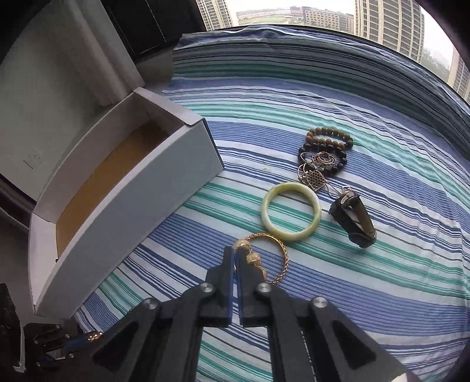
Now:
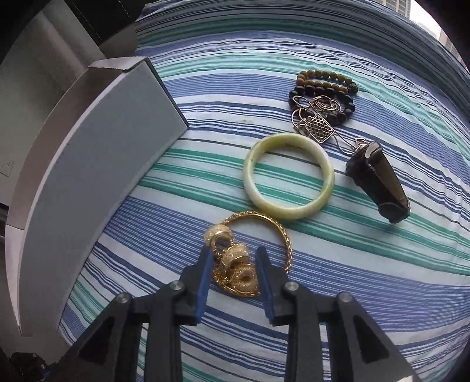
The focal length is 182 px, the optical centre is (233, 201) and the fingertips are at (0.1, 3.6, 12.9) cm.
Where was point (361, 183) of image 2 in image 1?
[338, 219]
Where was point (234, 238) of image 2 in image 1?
[252, 249]
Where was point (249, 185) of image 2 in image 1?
[264, 216]
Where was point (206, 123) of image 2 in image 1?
[237, 167]
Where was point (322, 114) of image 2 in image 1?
[321, 167]
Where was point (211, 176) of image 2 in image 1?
[239, 207]
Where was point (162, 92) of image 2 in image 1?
[210, 144]
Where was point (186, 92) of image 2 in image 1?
[222, 136]
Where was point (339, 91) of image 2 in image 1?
[337, 148]
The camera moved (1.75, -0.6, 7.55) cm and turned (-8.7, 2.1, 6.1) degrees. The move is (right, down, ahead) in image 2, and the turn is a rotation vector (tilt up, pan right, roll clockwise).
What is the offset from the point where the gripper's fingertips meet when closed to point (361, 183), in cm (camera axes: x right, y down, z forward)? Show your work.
In image 1: (338, 219)
Lens distortion: too large to triangulate
Depth by eye ≈ 11.4 cm
Right of the camera ≈ 9.9 cm
Down from the camera ≈ -1.4 cm
From the fingertips = (right, down, depth) − fingertips = (9.9, -1.4, 11.4) − (0.1, 3.6, 12.9) = (9.8, -5.0, -1.5) cm
Between the fingers? no
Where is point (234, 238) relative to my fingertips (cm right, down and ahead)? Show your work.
In image 1: (252, 249)
Lens distortion: too large to triangulate
Depth by eye ≈ 14.0 cm
Right of the camera = (x − centre x) × depth / focal length = (234 − 233) × 14.0 / 182 = 0.1 cm
Down from the camera = (y − centre y) × depth / focal length = (238 − 201) × 14.0 / 182 = 2.8 cm
From the fingertips = (right, down, depth) − fingertips = (0.1, 2.8, 14.0) − (0.1, 3.6, 12.9) = (0.0, -0.8, 1.1) cm
Between the fingers? maybe
